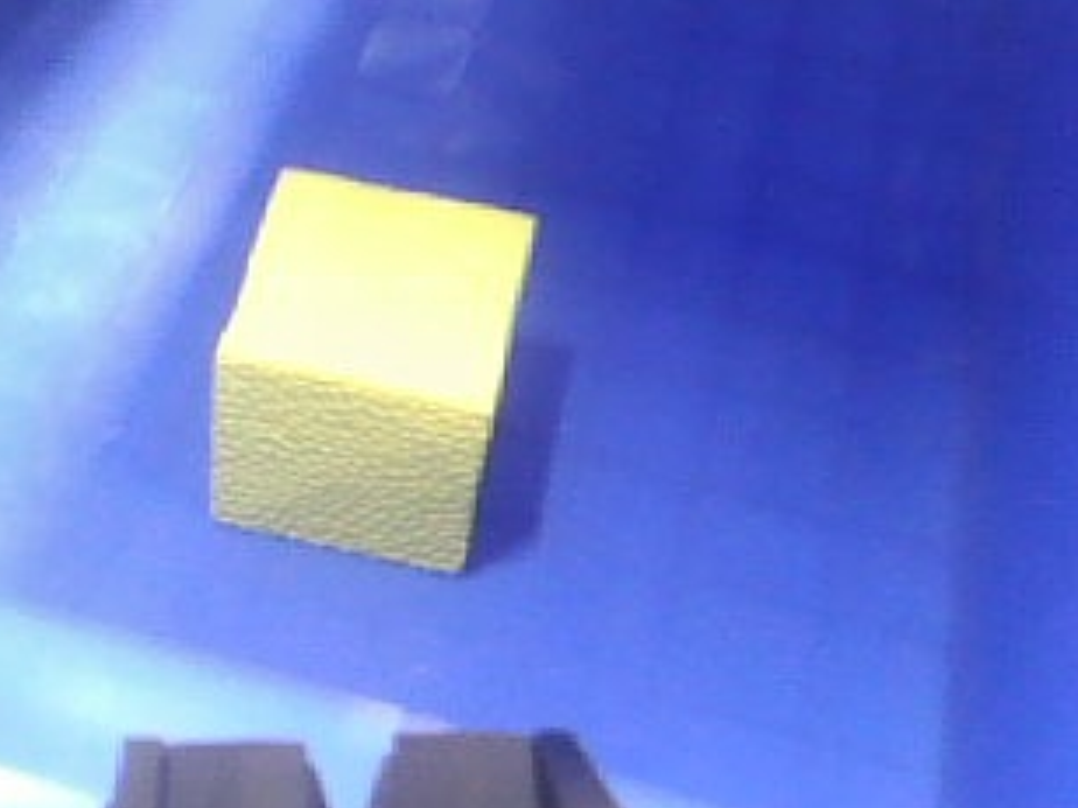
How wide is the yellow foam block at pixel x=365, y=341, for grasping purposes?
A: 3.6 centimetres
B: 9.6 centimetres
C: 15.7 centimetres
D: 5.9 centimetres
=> D
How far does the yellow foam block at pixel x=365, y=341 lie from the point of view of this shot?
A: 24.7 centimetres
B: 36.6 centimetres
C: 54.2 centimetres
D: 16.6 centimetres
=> B
